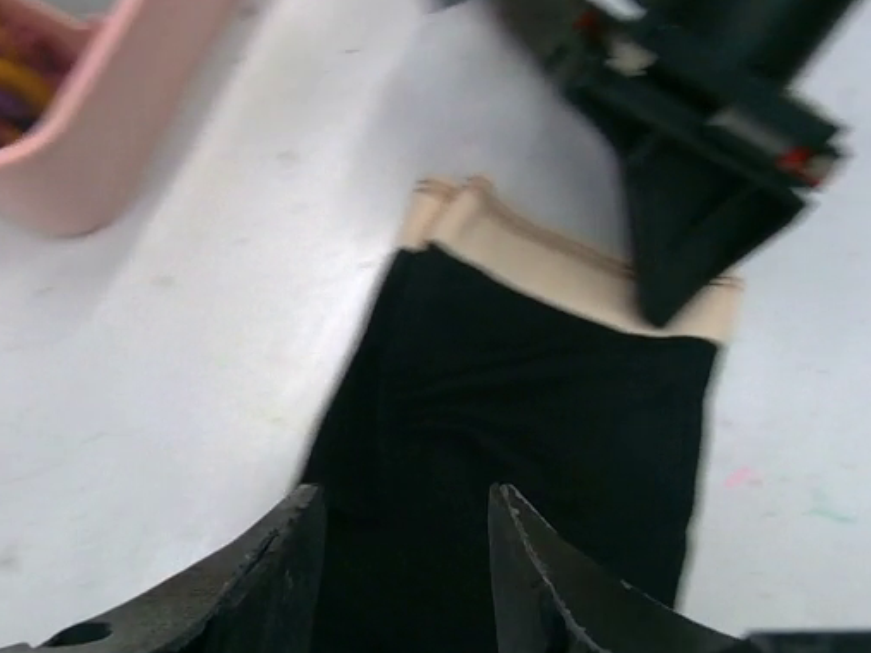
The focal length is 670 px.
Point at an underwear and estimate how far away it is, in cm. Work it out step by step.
Pixel: (529, 466)
Endpoints: (325, 411), (685, 551)
Apparent size = √((685 − 325)² + (551 − 411)²) = 386 px
Physical size ≈ 16.6 cm
Depth = focal length × physical size ÷ apparent size = 670 × 16.6 ÷ 386 = 28.8 cm
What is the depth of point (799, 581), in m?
0.306
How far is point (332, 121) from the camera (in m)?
0.293
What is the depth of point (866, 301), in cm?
33.8
